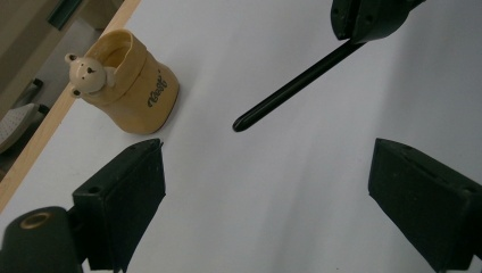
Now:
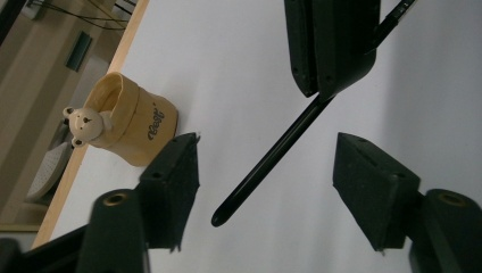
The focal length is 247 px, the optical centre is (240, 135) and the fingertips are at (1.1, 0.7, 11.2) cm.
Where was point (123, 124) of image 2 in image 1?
[125, 84]
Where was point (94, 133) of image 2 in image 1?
[95, 87]
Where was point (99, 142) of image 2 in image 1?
[97, 98]
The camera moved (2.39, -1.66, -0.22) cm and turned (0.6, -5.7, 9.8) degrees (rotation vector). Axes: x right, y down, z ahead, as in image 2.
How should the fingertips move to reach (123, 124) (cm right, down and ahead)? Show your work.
In image 1: (125, 84)
Lens distortion: small
With the camera's turn undone = (125, 84) rotated by (-0.6, 5.7, -9.8) degrees = (147, 106)
Disparity in x = 147 - 123 = 24 px
Pixels from centre = 147 - 240 = -93 px
Depth = (focal length * move right - pixels from centre * move ahead) / disparity = (247 * 2.39 - (-93) * (-0.22)) / 24 = (590.33 - 20.46) / 24 = 569.87 / 24 = 23.7 cm
Right of the camera = (x - centre x) * depth / focal length = (123 - 240) * 23.7 / 247 = -11.2 cm
Down from the camera = (y - centre y) * depth / focal length = (124 - 135) * 23.7 / 247 = -1.1 cm
From the fingertips = (right, down, depth) - fingertips = (-11.2, -1.1, 23.7) - (1.1, 0.7, 11.2) = (-12.3, -1.8, 12.5) cm
Would closing now pinch that exact spot? no
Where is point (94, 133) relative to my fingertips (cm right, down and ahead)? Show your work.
In image 1: (95, 87)
Lens distortion: small
With the camera's turn undone = (95, 87) rotated by (-0.6, 5.7, -9.8) degrees = (121, 114)
Disparity in x = 121 - 94 = 27 px
Pixels from centre = 121 - 240 = -119 px
Depth = (focal length * move right - pixels from centre * move ahead) / disparity = (247 * 2.39 - (-119) * (-0.22)) / 27 = (590.33 - 26.18) / 27 = 564.15 / 27 = 20.9 cm
Right of the camera = (x - centre x) * depth / focal length = (94 - 240) * 20.9 / 247 = -12.4 cm
Down from the camera = (y - centre y) * depth / focal length = (133 - 135) * 20.9 / 247 = -0.2 cm
From the fingertips = (right, down, depth) - fingertips = (-12.4, -0.2, 20.9) - (1.1, 0.7, 11.2) = (-13.5, -0.9, 9.7) cm
Would closing now pinch that exact spot? no
